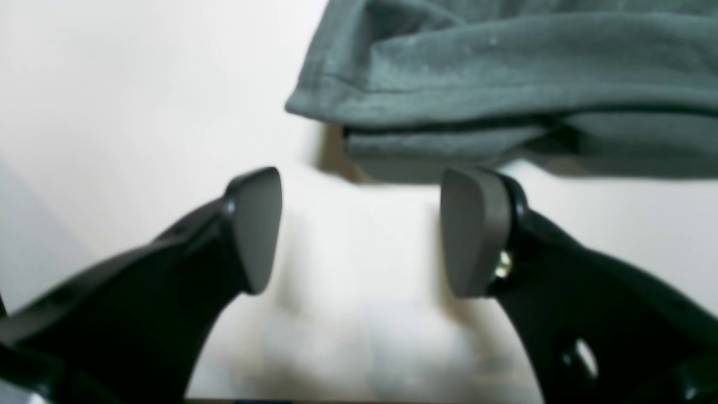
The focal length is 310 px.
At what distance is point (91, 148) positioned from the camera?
169 millimetres

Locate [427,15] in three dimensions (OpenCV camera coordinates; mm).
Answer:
(27, -73, 119)

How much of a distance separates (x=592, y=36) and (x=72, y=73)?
0.797 ft

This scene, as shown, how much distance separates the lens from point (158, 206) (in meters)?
0.17

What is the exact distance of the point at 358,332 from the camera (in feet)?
0.56

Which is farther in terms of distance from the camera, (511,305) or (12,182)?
(12,182)

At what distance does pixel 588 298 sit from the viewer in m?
0.06

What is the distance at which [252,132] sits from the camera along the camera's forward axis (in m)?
0.15

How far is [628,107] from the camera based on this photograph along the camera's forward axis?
115mm

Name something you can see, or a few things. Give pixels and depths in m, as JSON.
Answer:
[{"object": "folded hem", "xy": [506, 83], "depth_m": 0.119}]

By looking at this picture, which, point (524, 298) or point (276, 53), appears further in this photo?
point (276, 53)

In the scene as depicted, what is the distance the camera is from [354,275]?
0.536 ft

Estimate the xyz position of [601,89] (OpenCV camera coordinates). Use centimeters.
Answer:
(9.2, -4.3, 11.4)

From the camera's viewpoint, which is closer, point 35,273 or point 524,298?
point 524,298

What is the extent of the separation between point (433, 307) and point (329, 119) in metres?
0.11

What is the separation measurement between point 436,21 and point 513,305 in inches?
4.22

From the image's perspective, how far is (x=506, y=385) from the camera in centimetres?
16.4
